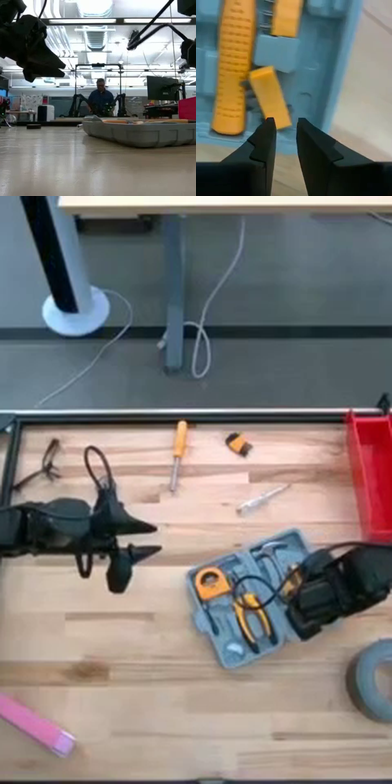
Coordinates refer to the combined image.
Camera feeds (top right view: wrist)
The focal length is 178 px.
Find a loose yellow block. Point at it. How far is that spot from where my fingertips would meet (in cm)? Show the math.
Where the fingertips would meet: pixel (291, 128), depth ≈ 10.9 cm
Loose yellow block: pixel (270, 97), depth ≈ 12.7 cm
Forward = object depth − fingertip depth = 12.7 − 10.9 = 1.8 cm
Right of the fingertips ≈ -1.3 cm
Down from the fingertips ≈ -1.9 cm
Distance = √(forward² + right² + down²) = √(1.8² + (-1.3)² + (-1.9)²) = 2.9 cm
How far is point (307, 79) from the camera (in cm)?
14.2
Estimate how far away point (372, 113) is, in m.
0.155
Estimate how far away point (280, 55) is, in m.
0.122
